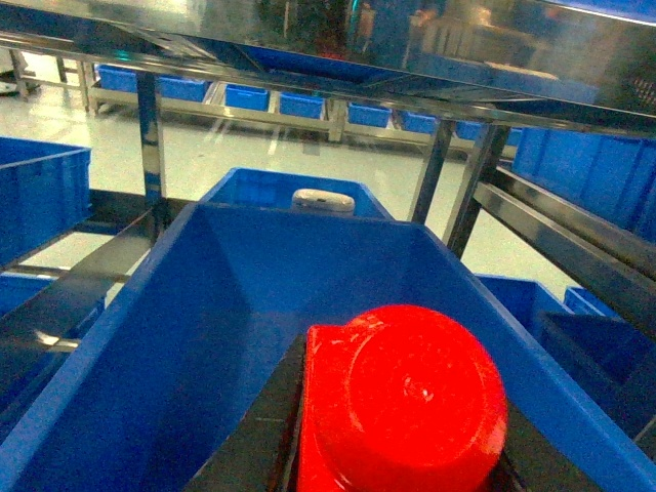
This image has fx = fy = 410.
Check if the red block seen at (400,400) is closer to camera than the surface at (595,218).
Yes.

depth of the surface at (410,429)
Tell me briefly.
Approximately 6.1 cm.

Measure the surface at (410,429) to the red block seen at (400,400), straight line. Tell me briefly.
Straight line: 0.4 cm.

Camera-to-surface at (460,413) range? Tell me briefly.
About 6.2 cm.

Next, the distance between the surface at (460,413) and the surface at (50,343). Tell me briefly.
About 67.9 cm apart.

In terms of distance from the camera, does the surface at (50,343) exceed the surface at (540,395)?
Yes.

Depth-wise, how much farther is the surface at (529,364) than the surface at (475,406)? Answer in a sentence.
Depth difference is 27.6 cm.

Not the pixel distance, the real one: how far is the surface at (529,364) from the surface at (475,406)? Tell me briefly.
roughly 31.7 cm

